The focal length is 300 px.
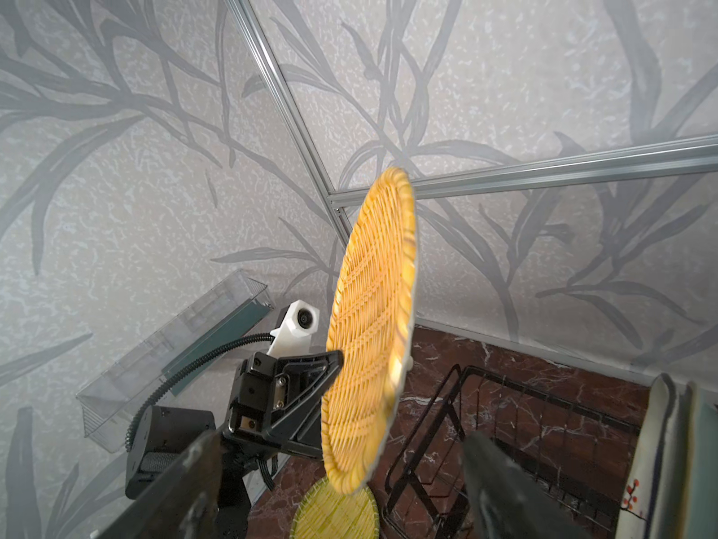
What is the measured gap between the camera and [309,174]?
2.589ft

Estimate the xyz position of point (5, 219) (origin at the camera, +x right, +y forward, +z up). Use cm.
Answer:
(-54.1, 42.4, 7.1)

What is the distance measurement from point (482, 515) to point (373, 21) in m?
0.61

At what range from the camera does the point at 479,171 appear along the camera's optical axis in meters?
0.53

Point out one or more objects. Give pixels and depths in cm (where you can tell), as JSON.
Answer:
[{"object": "orange woven plate", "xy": [372, 326]}, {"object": "black dish rack", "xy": [501, 420], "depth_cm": 59.8}, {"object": "yellow woven plate", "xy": [337, 513], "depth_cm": 57.3}]

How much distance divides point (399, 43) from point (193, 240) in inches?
20.22

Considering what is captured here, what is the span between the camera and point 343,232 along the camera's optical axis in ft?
2.81

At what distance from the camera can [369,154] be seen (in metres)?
0.67

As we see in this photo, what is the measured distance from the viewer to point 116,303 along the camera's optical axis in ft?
1.74

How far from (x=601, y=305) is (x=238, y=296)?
2.336ft

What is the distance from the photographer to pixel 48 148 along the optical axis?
45.1 centimetres

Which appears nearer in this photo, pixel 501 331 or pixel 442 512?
pixel 442 512

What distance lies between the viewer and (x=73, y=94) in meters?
0.47

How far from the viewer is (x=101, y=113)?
49.3 centimetres

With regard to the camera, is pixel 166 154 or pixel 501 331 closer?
pixel 166 154

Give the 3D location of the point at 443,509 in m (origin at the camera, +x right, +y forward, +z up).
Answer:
(0.142, 0.524, -0.381)

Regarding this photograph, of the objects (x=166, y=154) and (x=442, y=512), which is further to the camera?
(x=166, y=154)

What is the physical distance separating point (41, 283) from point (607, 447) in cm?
94.6
